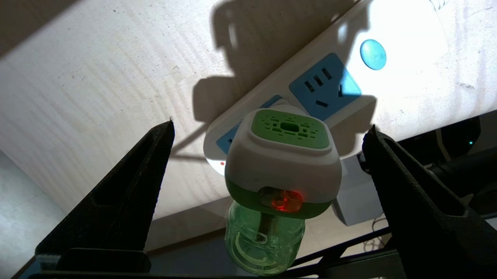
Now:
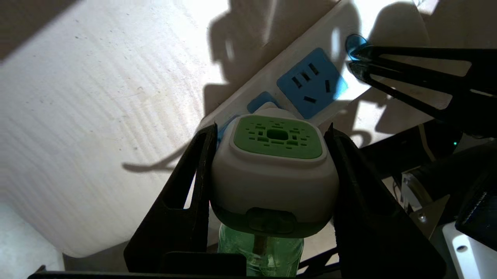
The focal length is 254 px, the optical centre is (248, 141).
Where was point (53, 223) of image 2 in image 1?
[76, 200]
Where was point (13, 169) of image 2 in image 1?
[40, 145]
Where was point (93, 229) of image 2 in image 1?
hidden
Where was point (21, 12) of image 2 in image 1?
out of view
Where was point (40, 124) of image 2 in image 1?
[69, 100]
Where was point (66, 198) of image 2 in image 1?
[91, 176]
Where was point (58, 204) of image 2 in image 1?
[82, 182]
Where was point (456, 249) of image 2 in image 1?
hidden
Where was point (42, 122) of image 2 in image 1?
[72, 98]
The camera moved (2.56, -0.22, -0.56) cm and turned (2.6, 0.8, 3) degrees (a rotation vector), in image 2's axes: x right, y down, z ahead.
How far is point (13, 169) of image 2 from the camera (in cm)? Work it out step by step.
Same point in image 1: (40, 145)
Lens distortion: small
Without the rotation = (40, 145) rotated by (-2.6, -0.8, -3) degrees = (34, 168)
Disparity in x = 34 − 13 = 21 px
Pixels from centre = 34 − 248 = -214 px
Depth = (focal length × move right − pixels from centre × move ahead) / disparity = (254 × 2.56 − (-214) × (-0.56)) / 21 = (650.24 − 119.84) / 21 = 530.4 / 21 = 25.3 cm
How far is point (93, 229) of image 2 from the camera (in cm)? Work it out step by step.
Same point in image 1: hidden, so can't triangulate
Depth by eye ≈ 27.6 cm
